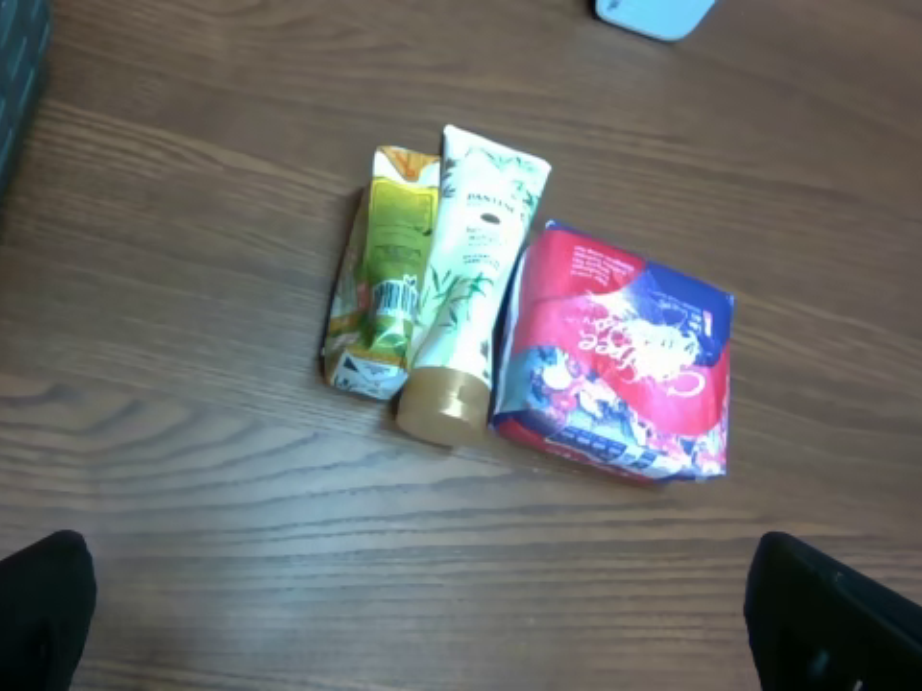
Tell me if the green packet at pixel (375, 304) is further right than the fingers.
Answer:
no
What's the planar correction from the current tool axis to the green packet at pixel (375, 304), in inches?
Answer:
0.7 in left and 1.8 in down
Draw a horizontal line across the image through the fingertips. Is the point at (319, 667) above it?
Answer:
no
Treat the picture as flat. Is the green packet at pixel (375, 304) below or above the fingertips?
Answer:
above
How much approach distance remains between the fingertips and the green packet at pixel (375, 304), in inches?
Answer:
8.6 in
